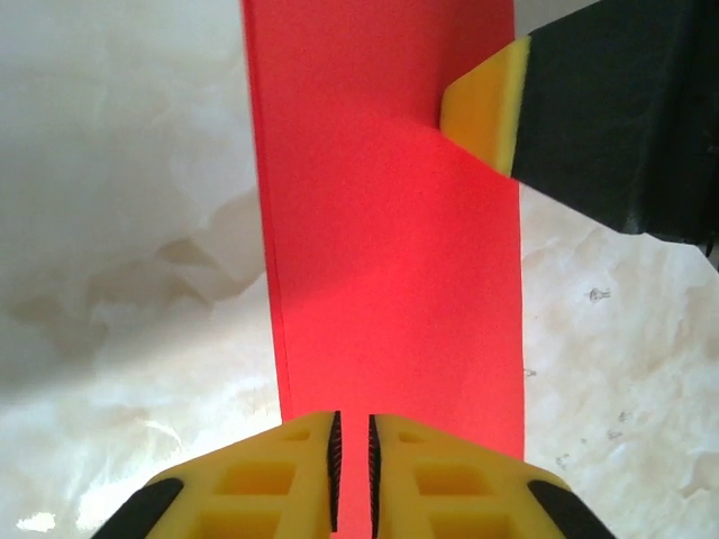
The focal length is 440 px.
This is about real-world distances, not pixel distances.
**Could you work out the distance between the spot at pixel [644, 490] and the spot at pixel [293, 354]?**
22.5 cm.

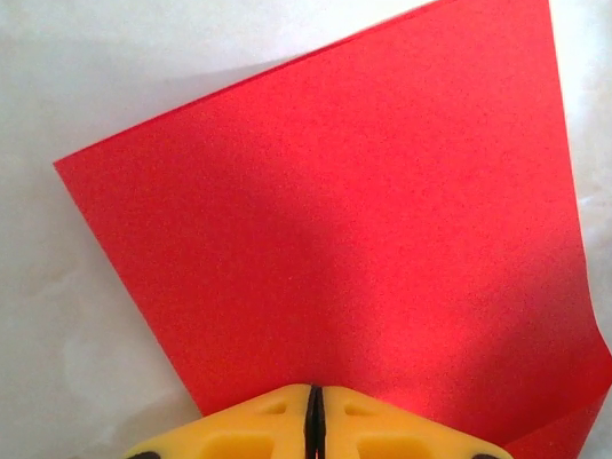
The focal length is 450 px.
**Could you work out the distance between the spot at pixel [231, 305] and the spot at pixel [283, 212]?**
1.9 cm.

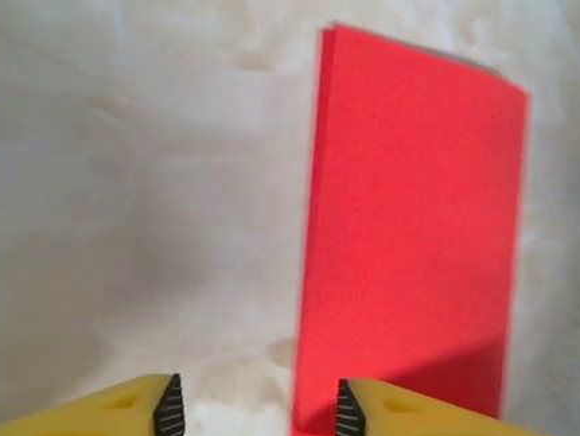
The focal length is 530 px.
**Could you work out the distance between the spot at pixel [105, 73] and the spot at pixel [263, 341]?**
7.0 cm.

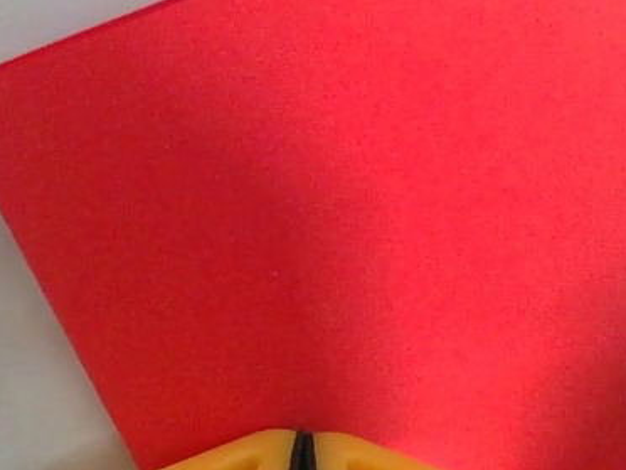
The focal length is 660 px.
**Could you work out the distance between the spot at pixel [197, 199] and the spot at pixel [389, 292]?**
3.1 cm.

